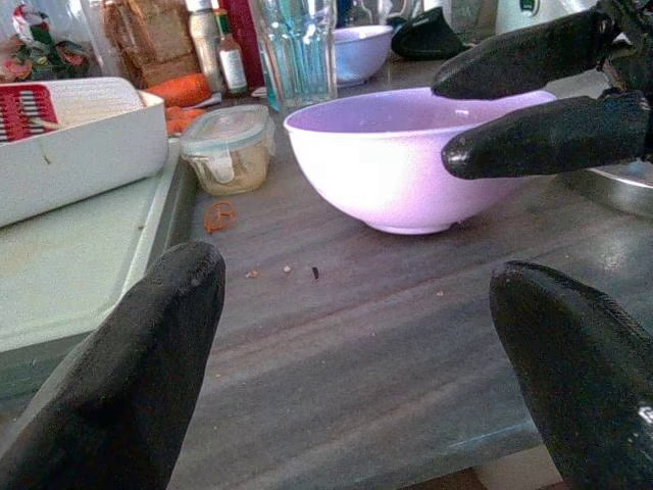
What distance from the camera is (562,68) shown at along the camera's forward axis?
0.182m

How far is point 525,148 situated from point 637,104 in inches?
1.50

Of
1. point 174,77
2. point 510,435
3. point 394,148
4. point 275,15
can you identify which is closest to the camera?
point 510,435

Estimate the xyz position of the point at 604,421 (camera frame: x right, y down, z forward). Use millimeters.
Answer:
(41, 27, 62)

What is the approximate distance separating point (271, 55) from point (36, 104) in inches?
7.61

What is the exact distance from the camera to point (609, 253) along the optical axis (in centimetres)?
19.3

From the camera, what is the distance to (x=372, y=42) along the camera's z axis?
20.18 inches

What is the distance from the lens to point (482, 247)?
0.209m

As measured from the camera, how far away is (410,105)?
0.270 metres

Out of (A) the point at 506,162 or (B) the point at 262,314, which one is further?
(B) the point at 262,314

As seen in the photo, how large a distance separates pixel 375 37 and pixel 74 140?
15.25 inches

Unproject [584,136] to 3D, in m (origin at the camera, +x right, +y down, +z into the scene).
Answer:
(0.080, -0.034, 0.130)

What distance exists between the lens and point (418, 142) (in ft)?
0.538

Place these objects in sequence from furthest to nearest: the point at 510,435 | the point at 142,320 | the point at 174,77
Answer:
the point at 174,77
the point at 510,435
the point at 142,320

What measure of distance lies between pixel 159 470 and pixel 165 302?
0.087 ft

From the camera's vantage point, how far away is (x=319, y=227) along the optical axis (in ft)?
0.817

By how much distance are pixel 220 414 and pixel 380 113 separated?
20.5 cm

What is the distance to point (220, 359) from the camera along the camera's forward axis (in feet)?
0.553

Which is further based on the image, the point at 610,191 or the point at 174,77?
the point at 174,77

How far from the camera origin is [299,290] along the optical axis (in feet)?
0.658

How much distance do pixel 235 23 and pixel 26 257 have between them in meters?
0.447

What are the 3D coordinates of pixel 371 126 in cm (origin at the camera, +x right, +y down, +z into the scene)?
(2.7, -7.7, 27.0)
